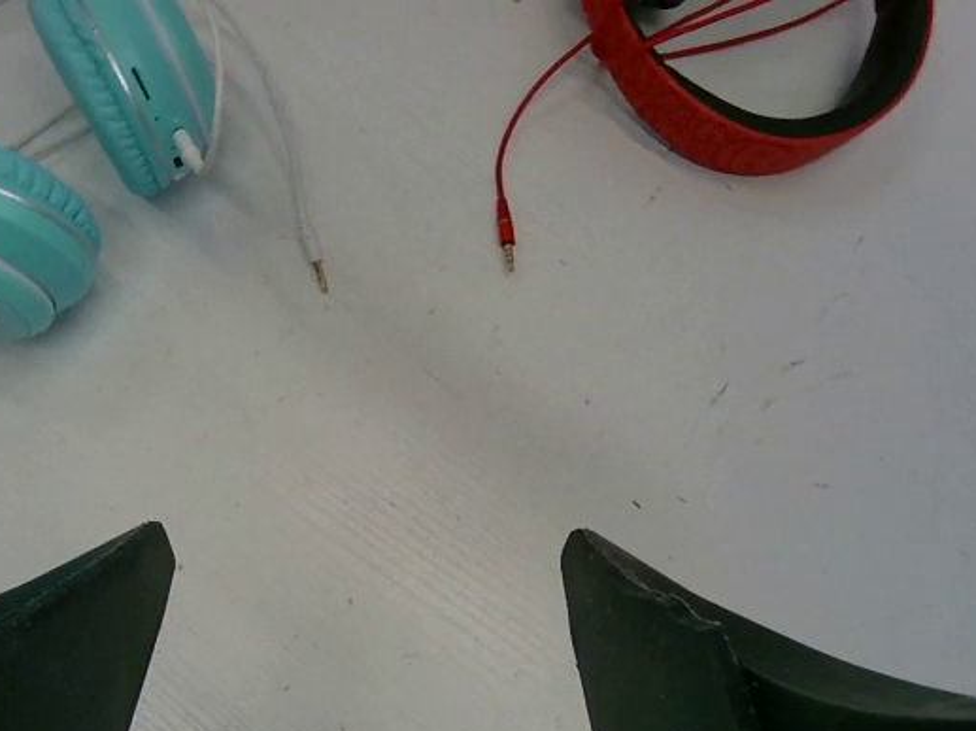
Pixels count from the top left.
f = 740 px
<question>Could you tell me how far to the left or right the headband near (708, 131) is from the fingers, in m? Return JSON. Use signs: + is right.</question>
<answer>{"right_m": 0.150}</answer>
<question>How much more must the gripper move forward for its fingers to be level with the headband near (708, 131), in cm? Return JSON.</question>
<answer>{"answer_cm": 25.6}</answer>
